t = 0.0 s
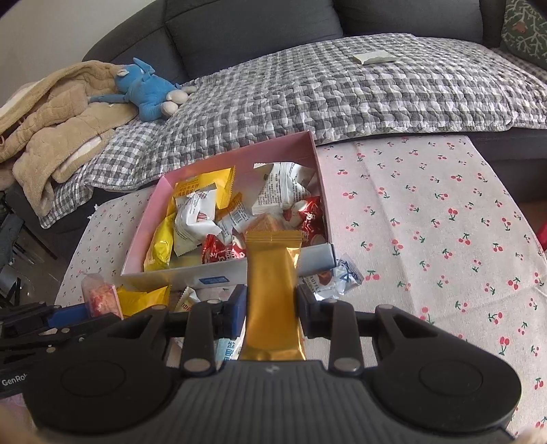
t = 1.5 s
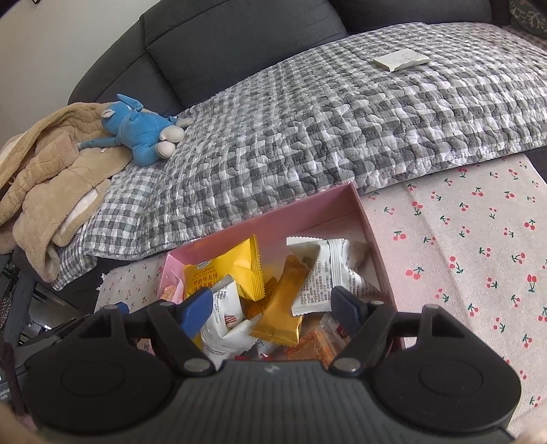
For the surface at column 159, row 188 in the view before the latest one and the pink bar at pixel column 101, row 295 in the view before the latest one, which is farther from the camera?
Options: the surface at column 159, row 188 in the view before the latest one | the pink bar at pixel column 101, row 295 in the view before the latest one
the surface at column 159, row 188 in the view before the latest one
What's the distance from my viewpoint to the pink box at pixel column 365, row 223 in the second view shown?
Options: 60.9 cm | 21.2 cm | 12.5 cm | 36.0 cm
21.2 cm
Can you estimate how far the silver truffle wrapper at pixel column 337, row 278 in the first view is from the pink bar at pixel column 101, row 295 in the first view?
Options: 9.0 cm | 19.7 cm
19.7 cm
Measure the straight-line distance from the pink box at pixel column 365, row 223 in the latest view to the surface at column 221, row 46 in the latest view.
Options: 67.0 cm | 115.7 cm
67.0 cm
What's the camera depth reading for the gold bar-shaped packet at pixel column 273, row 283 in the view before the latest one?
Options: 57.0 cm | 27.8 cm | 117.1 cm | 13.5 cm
13.5 cm
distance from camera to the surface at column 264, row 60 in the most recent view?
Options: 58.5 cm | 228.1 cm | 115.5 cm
58.5 cm
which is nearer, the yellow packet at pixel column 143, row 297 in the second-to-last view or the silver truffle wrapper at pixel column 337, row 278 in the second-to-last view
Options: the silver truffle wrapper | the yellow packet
the silver truffle wrapper
